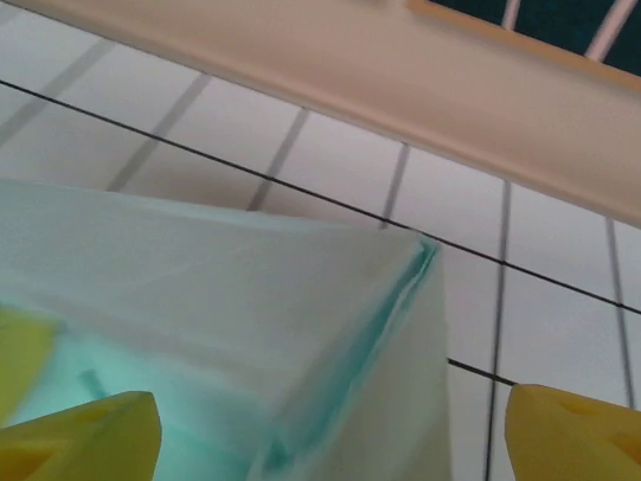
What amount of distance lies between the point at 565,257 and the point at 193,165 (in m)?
0.317

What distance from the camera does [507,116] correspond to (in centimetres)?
42.1

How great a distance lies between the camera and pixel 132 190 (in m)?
0.348

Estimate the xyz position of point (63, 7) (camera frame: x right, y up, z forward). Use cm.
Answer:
(-25.8, 23.3, 46.5)

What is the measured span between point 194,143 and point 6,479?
0.341 metres

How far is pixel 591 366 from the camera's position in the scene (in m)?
0.334

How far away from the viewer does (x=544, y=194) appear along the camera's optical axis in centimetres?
43.3

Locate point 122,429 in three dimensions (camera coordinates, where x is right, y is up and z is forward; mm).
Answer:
(-34, -32, 80)

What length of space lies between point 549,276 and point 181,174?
0.998 feet

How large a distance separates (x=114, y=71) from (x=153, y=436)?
40.9 centimetres

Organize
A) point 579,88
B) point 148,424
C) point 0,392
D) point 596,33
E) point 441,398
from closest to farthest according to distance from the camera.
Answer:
point 148,424 < point 0,392 < point 441,398 < point 596,33 < point 579,88

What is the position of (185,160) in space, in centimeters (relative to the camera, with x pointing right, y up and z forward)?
(-10.8, 6.4, 37.4)

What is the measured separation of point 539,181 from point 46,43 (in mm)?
478

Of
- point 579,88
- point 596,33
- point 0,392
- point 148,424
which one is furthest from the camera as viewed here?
point 579,88

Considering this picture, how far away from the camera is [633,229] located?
0.429m

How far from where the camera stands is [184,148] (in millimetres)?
384

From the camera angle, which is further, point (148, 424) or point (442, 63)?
point (442, 63)

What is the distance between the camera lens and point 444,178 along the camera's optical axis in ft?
1.376

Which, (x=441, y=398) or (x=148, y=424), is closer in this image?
(x=148, y=424)

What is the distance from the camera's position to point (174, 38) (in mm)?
461

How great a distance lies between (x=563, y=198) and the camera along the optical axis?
1.434ft

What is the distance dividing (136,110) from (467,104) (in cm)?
29.2

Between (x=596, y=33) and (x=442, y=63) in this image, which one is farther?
(x=442, y=63)
